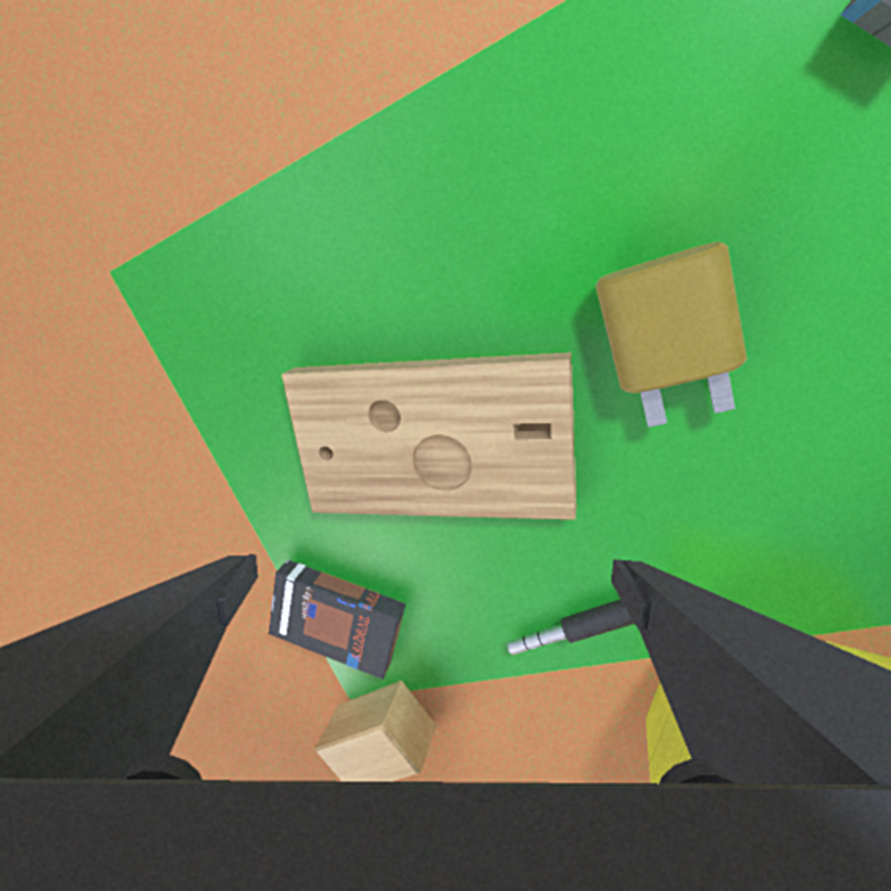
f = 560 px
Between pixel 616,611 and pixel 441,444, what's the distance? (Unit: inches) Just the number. 4.0
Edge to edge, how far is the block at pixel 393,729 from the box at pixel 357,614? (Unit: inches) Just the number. 0.5
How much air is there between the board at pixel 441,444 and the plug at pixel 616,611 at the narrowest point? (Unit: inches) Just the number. 1.8
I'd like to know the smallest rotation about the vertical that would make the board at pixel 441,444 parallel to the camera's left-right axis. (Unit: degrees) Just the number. 7
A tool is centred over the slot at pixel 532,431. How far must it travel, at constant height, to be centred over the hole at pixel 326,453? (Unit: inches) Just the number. 3.5
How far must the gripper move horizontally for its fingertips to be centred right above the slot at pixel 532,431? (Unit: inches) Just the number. 0.7
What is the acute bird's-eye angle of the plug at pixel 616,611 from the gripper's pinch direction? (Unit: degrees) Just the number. 34
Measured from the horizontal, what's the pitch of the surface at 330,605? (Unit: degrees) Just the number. 1
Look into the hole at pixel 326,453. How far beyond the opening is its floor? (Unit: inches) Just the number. 0.3
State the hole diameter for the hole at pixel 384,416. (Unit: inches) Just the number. 0.6
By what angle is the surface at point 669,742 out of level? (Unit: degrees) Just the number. 90
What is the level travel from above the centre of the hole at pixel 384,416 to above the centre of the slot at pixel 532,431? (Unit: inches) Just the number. 2.4
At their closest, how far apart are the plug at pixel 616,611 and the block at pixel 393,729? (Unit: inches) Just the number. 2.7
